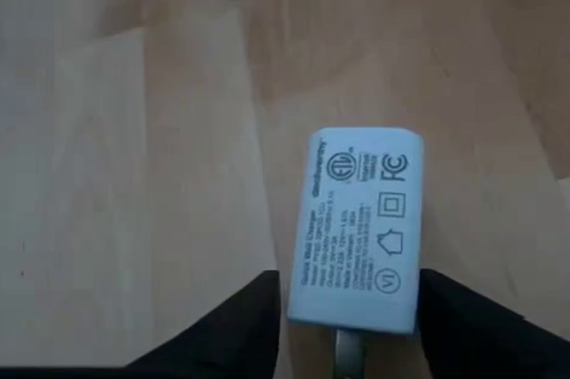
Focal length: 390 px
1. How far is the white charger at (356,229) from where the fingertips are? Use inches.
1.3
